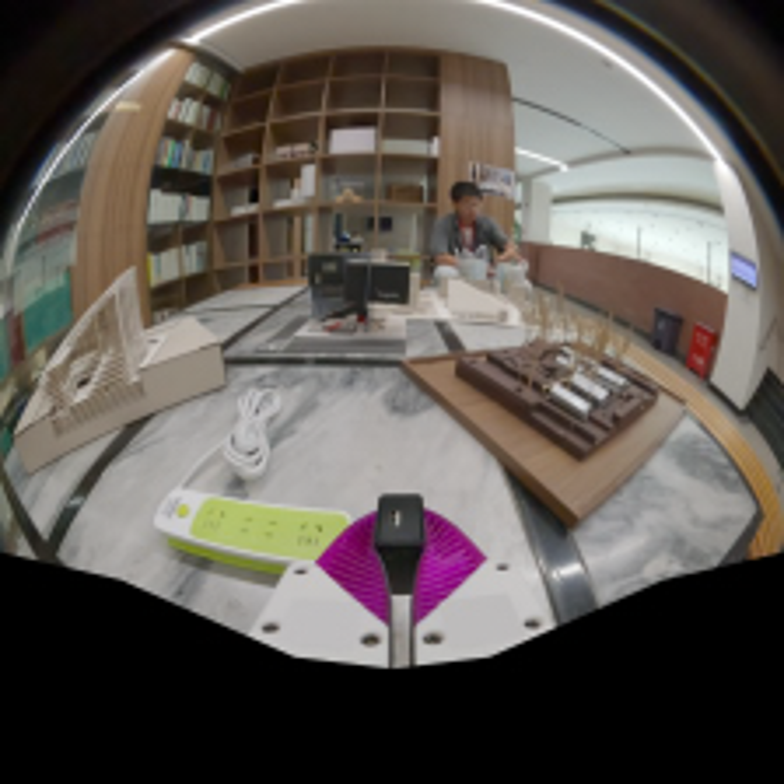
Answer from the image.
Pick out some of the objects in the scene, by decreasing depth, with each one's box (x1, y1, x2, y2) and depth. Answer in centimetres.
- white box: [329, 126, 378, 154], 210.1 cm
- dark brown architectural model: [455, 340, 658, 458], 40.7 cm
- brown wooden board: [402, 354, 682, 528], 30.6 cm
- green and white power strip: [154, 486, 350, 574], 21.7 cm

